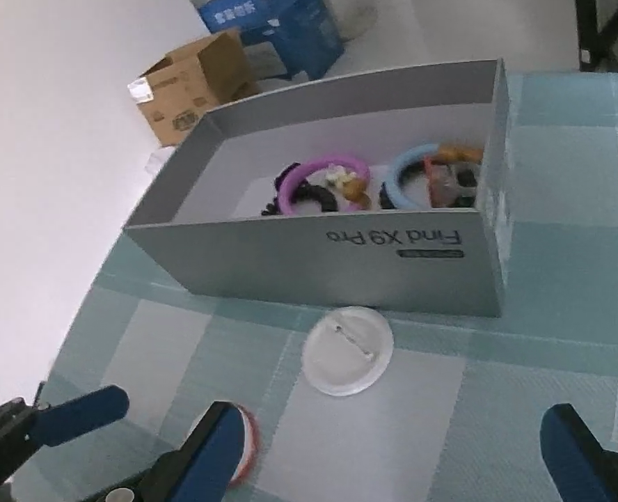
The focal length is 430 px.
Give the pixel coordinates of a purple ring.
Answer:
(304,172)

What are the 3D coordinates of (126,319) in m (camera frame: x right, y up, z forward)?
(-0.127, -0.043, 0.273)

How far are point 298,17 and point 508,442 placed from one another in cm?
128.1

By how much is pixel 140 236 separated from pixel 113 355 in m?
0.097

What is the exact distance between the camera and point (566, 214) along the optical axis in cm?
16.9

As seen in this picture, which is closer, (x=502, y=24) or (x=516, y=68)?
(x=516, y=68)

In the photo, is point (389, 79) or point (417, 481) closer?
point (417, 481)

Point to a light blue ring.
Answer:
(401, 166)

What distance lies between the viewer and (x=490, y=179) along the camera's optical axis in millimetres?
129

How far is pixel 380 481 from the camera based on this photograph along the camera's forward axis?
0.455 ft

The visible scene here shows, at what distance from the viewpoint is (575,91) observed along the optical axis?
0.705 ft

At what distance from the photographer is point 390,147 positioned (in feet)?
0.743

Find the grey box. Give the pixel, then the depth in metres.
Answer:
[328, 253], 0.160 metres

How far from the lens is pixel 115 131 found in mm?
1020

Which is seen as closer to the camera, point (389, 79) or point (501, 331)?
point (501, 331)

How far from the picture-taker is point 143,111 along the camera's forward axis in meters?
1.019

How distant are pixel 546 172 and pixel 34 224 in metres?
1.042

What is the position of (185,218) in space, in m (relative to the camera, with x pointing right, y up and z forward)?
(-0.074, 0.020, 0.249)

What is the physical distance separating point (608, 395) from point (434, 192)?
11.7 centimetres

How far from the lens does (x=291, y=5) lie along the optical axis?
111.5 cm
